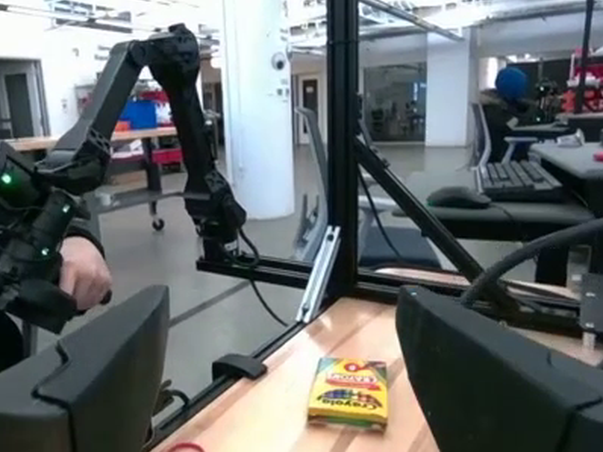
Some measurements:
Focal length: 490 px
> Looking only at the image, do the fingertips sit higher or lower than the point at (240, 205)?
Lower
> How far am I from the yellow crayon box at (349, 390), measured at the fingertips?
Around 40.8 centimetres
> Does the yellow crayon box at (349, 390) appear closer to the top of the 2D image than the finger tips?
No
